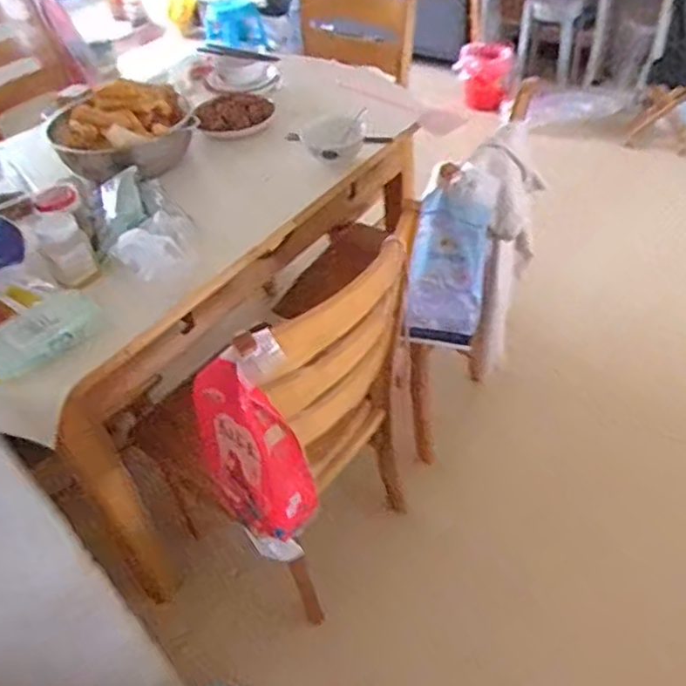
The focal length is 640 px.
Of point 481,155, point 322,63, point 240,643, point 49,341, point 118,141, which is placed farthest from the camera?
point 322,63

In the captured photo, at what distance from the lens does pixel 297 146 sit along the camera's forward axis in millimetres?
1494

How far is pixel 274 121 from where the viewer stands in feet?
5.03

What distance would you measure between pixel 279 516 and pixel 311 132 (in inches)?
35.75

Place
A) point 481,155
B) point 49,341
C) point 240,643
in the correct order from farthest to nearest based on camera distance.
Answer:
point 240,643, point 481,155, point 49,341

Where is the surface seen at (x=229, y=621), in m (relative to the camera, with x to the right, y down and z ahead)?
(-0.259, 0.641, 1.493)

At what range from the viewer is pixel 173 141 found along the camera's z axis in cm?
132.7

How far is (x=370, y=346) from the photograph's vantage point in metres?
1.09

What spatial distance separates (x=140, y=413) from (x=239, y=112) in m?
0.73

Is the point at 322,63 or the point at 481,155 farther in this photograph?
the point at 322,63

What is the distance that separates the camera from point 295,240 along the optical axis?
1.43m

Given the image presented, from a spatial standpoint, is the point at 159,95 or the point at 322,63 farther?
the point at 322,63

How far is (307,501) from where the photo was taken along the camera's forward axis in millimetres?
962

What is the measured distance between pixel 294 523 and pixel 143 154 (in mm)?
790

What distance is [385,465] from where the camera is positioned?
154.0 centimetres

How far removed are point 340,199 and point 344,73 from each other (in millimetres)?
600

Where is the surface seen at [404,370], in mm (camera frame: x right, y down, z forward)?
(134, 61, 1390)

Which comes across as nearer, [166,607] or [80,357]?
[80,357]

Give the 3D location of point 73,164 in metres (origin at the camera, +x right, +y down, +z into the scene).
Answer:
(-0.550, -0.366, 1.357)

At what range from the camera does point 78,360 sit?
3.394ft

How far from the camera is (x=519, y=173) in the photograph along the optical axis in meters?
1.15

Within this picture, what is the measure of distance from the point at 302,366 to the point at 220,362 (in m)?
0.13

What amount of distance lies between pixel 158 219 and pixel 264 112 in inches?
18.28
